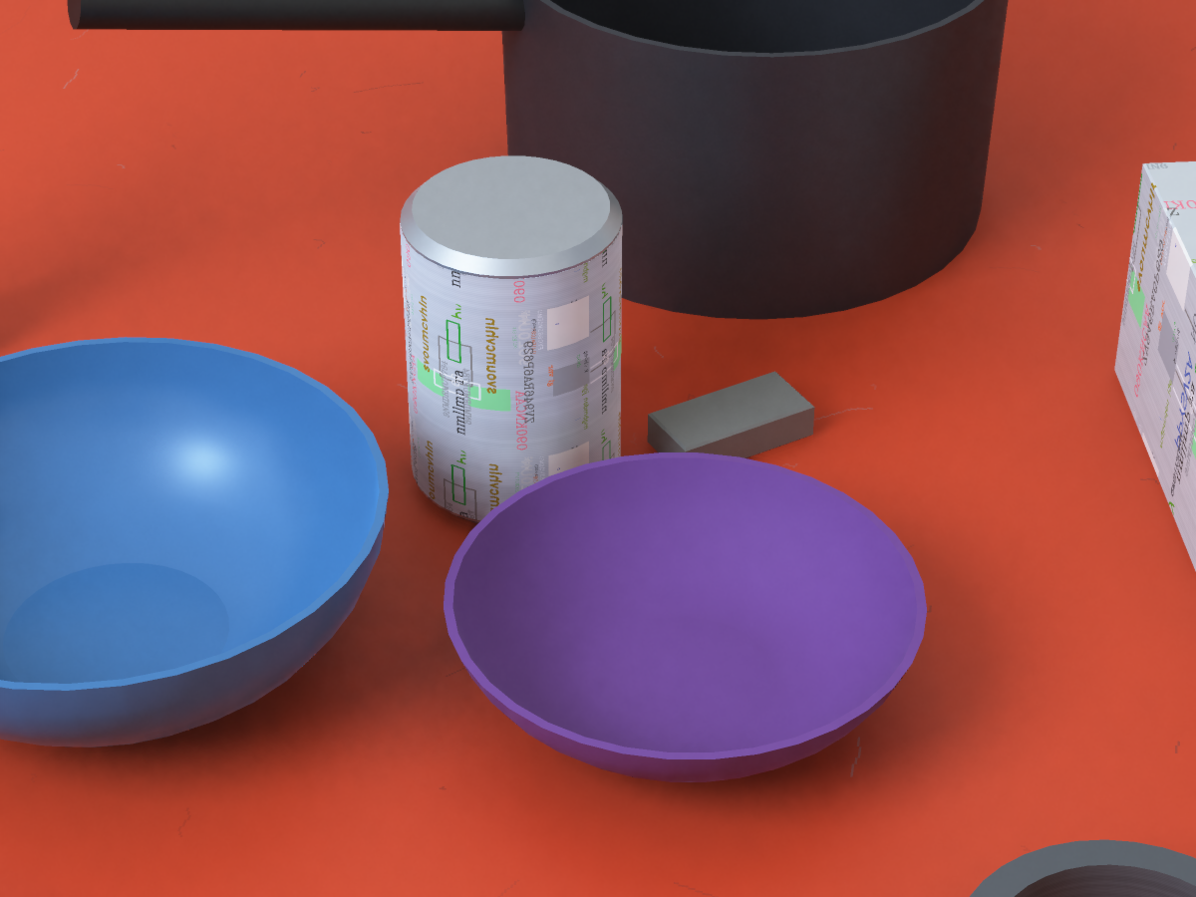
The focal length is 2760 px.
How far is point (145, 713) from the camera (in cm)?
81.0
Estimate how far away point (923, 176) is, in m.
1.05
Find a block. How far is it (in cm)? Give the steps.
Location: (735, 420)
Opposite edges: (656, 449), (805, 399)
Apparent size = √((805 - 656)² + (449 - 399)²) = 157 px
Actual size ≈ 5.7 cm
Distance = focal length · actual size / apparent size = 2760 · 5.7 / 157 = 100.2 cm
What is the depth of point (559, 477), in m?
0.91
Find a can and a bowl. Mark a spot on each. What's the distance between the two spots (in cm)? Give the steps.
Can: at (509, 328), depth ≈ 90.1 cm
Bowl: at (685, 614), depth ≈ 91.1 cm
Offset across the image ≈ 11.0 cm
Depth offset = 91.1 - 90.1 = 1.0 cm
Straight-line distance = √(offset across the image² + depth offset²) = √(11.0² + 1.0²) = 11.0 cm
